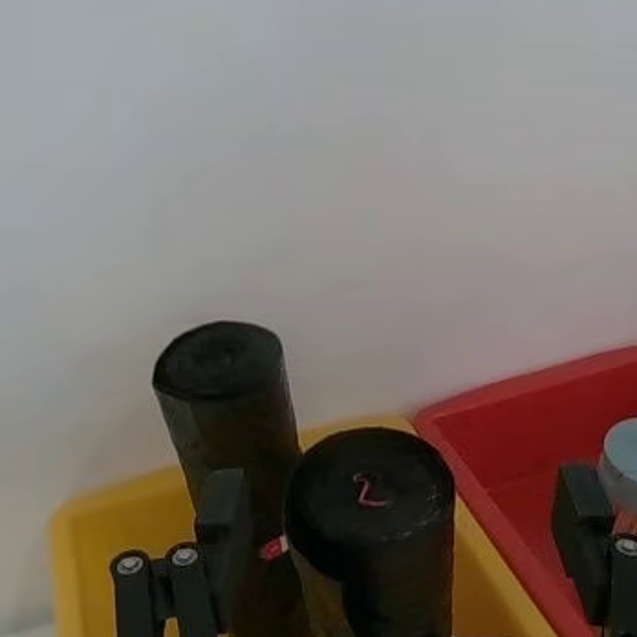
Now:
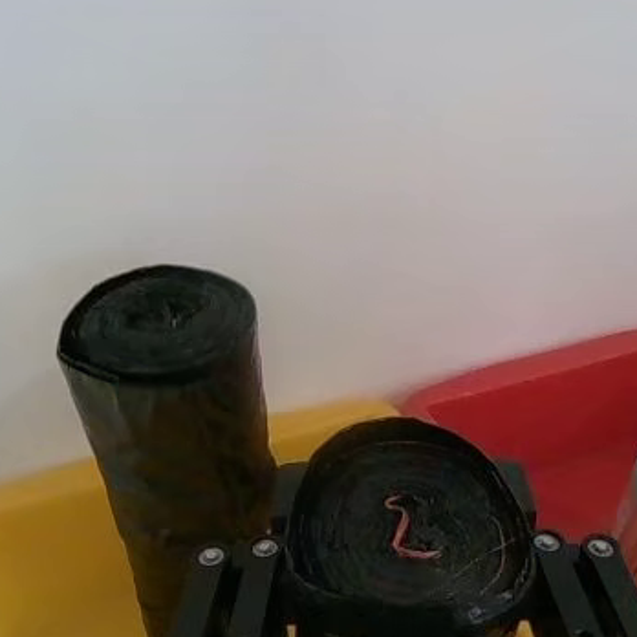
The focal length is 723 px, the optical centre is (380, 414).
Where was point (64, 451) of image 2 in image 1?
[155, 459]
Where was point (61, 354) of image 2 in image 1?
[154, 383]
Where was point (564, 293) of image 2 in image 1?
[546, 323]
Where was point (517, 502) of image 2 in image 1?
[437, 464]
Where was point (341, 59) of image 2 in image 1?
[343, 166]
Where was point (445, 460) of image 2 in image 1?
[397, 441]
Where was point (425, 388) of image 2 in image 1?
[434, 404]
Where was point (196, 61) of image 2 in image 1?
[240, 178]
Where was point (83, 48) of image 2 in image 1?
[164, 178]
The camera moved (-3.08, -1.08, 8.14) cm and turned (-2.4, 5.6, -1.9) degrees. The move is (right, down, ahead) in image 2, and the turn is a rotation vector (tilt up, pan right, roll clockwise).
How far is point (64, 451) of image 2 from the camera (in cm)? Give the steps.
Same point in image 1: (155, 459)
Lens distortion: small
Without the rotation = (155, 459) rotated by (2.4, -5.6, 1.9) degrees = (74, 421)
Disparity in y = 421 - 451 = -30 px
Pixels from centre = 421 - 414 = 7 px
Depth = (focal length * move down - pixels from centre * move ahead) / disparity = (723 * (-1.08) - 7 * 8.14) / (-30) = (-780.84 - 56.98) / (-30) = -837.82 / (-30) = 27.9 cm
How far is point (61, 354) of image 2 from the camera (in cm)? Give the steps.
Same point in image 1: (154, 383)
Lens distortion: small
Without the rotation = (154, 383) rotated by (2.4, -5.6, 1.9) degrees = (75, 342)
Disparity in x = 75 - 61 = 14 px
Pixels from centre = 75 - 380 = -305 px
Depth = (focal length * move right - pixels from centre * move ahead) / disparity = (723 * (-3.08) - (-305) * 8.14) / 14 = (-2226.84 - (-2482.7)) / 14 = 255.86 / 14 = 18.3 cm
